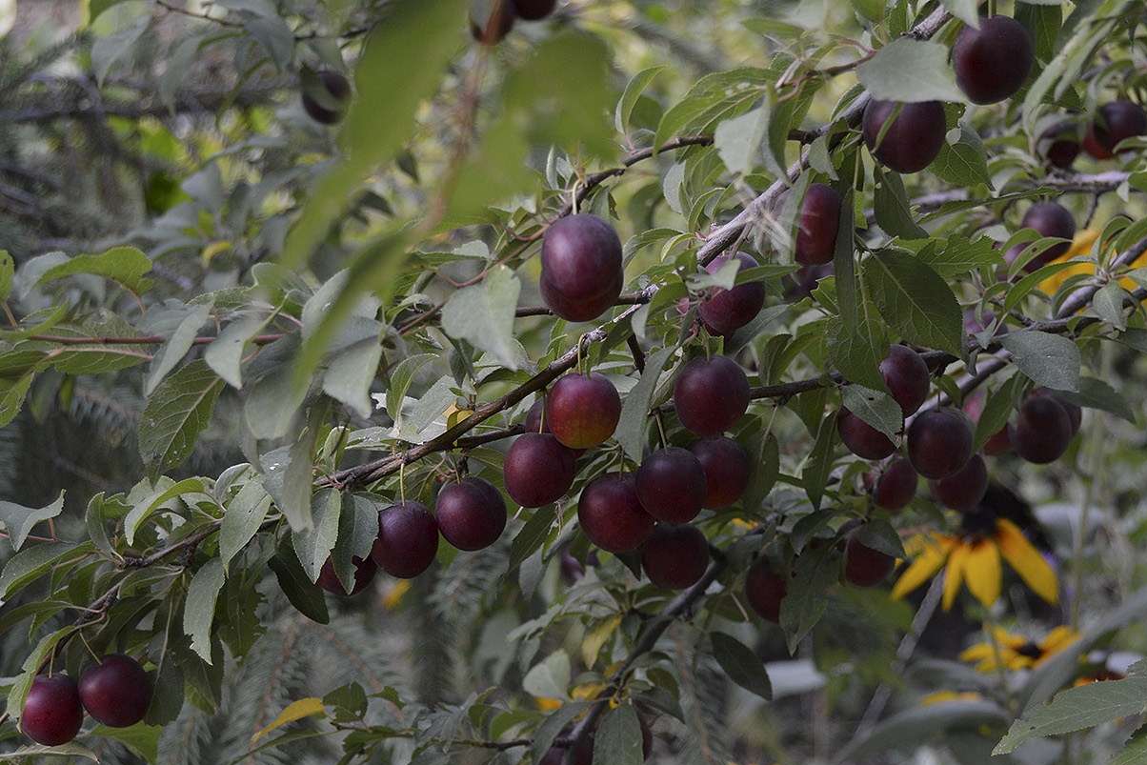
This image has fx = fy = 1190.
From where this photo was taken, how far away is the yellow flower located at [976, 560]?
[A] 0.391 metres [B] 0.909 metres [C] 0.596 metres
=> [C] 0.596 metres
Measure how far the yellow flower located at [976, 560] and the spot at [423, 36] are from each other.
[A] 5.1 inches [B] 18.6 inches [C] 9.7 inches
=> [B] 18.6 inches
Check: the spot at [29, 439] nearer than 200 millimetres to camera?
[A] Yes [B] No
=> [B] No
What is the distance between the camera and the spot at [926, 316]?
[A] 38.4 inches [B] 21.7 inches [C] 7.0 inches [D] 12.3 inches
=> [D] 12.3 inches
